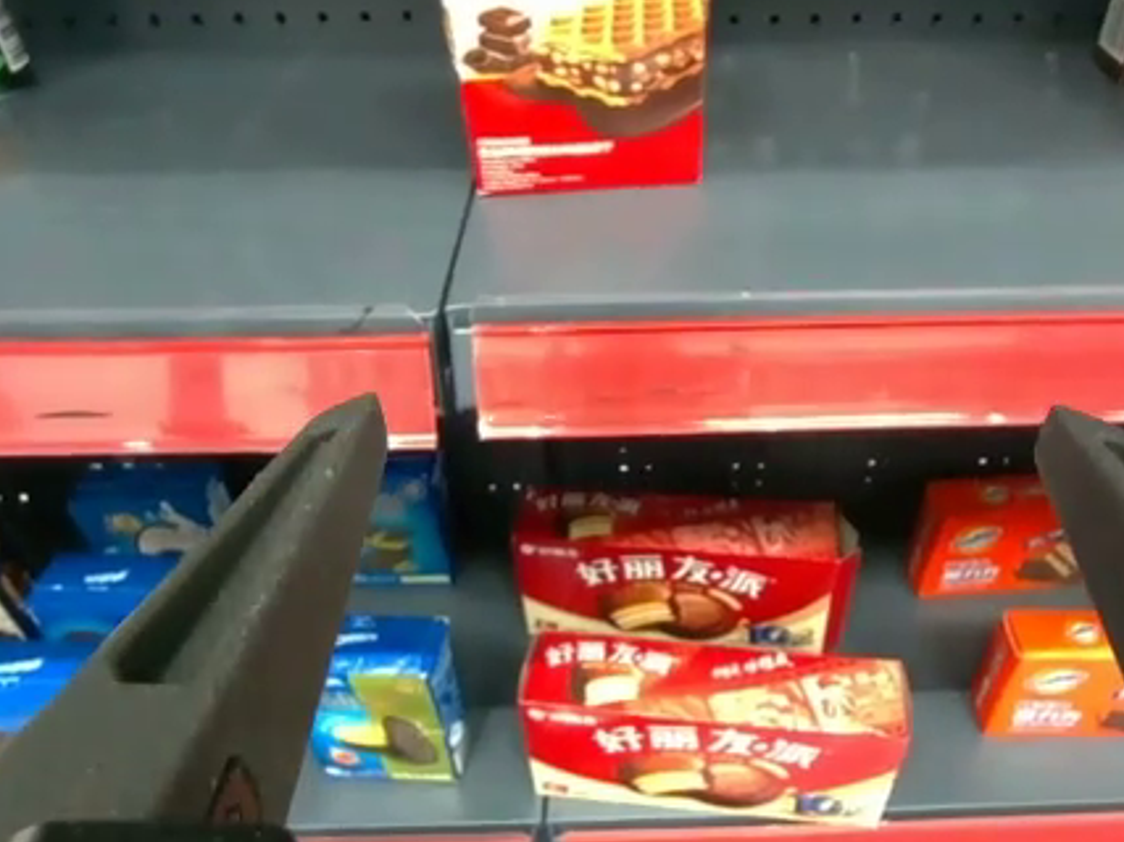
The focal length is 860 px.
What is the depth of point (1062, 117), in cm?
41.5
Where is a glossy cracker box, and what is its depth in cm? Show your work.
Position in the image: (733, 730)
Edges: (522, 712), (907, 746)
Size in pixels = √((907 − 522)² + (746 − 712)²) = 386 px
Real size ≈ 23.1 cm
Distance from the camera = focal length × real size / size in pixels = 860 × 23.1 / 386 = 51.5 cm
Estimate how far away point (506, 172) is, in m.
0.355
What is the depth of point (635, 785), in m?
0.558
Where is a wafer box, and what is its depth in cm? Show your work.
Position in the image: (575, 48)
Edges: (459, 86), (701, 86)
Size in pixels = 701 − 459 = 242 px
Real size ≈ 9.5 cm
Distance from the camera = focal length × real size / size in pixels = 860 × 9.5 / 242 = 33.8 cm
